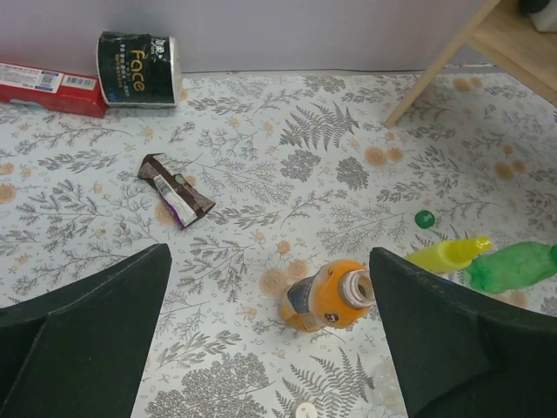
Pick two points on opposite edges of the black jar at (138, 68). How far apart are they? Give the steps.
Physical size ≈ 9.8 cm
Edges: (138, 105), (139, 34)
Apparent size = √((139 - 138)² + (105 - 34)²) = 71 px
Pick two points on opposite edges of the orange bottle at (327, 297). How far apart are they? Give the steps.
Physical size ≈ 5.6 cm
Edges: (314, 275), (346, 327)
Apparent size = √((346 - 314)² + (327 - 275)²) = 61 px
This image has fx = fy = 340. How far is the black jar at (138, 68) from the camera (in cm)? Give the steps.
Depth = focal length · physical size / apparent size = 340 · 9.8 / 71 = 46.9 cm
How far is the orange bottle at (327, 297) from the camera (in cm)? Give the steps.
Depth = focal length · physical size / apparent size = 340 · 5.6 / 61 = 31.2 cm
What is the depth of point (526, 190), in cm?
63.4
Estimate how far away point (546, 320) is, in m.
0.073
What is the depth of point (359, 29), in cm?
58.8
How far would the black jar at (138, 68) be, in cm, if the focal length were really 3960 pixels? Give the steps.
Depth = focal length · physical size / apparent size = 3960 · 9.8 / 71 = 546.6 cm
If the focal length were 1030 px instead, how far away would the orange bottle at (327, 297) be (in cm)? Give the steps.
Depth = focal length · physical size / apparent size = 1030 · 5.6 / 61 = 94.6 cm
